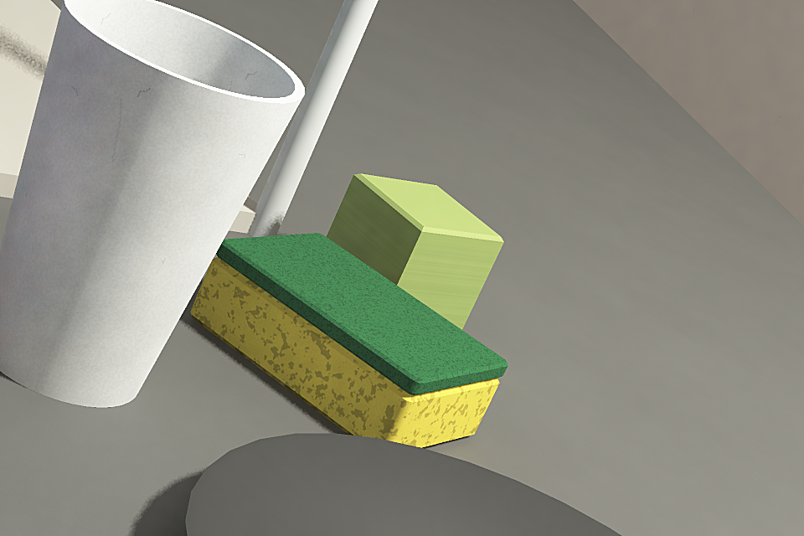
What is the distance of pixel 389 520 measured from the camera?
21.07 inches

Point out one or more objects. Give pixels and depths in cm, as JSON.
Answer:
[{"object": "sponge", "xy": [347, 339], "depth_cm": 59.1}, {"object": "cup", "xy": [129, 190], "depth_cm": 50.5}]

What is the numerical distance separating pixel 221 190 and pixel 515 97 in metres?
0.641

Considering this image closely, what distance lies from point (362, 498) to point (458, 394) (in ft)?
0.265

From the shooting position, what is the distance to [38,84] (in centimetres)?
75.4

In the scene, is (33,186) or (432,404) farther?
(432,404)

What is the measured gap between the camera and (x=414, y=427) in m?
0.592

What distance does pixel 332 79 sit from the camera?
702mm

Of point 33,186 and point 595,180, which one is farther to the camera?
point 595,180

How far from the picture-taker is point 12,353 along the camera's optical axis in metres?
0.531

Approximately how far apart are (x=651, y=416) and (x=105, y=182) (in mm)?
296

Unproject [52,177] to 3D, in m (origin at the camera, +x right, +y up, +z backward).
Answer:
(-0.096, 0.025, -0.512)

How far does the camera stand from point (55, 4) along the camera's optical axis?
2.962 ft

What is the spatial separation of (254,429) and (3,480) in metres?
0.106

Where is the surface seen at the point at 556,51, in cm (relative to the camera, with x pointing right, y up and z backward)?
(11.0, 15.5, -133.0)

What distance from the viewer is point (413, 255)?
67.7 centimetres

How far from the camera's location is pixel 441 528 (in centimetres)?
54.4

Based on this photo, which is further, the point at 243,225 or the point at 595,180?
the point at 595,180
